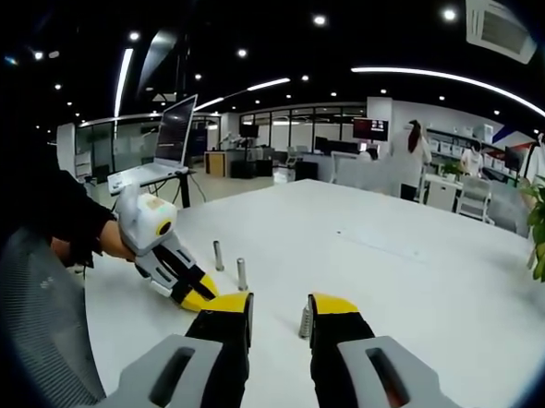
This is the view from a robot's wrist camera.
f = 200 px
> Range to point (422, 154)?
176.5 cm.
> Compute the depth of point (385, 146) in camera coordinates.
291.3 cm.
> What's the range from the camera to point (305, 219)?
59.0 cm.
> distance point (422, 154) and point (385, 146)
124.0 cm.
